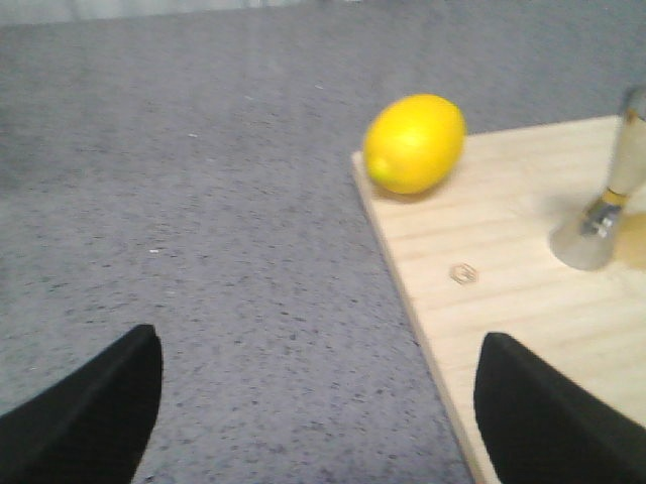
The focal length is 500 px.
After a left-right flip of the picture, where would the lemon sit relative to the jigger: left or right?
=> Right
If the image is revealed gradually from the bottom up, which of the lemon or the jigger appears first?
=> The jigger
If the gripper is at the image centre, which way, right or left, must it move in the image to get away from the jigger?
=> Left
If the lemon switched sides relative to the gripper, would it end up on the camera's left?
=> Yes
